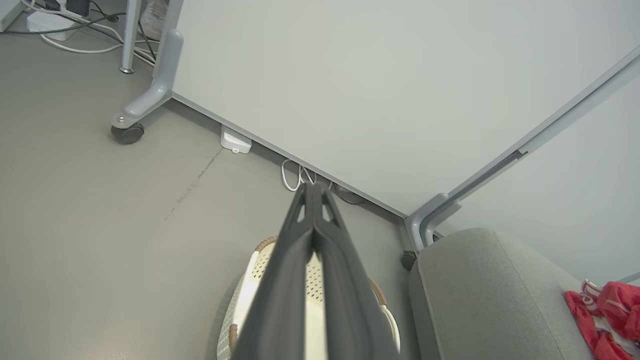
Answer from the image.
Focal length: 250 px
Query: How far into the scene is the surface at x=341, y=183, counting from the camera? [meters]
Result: 0.851
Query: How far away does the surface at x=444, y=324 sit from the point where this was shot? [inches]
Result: 21.4
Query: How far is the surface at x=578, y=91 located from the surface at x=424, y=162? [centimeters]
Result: 42.8
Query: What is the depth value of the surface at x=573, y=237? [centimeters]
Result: 95.6
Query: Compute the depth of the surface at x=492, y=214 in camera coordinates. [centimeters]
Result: 90.6
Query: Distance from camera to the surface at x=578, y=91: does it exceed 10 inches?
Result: yes
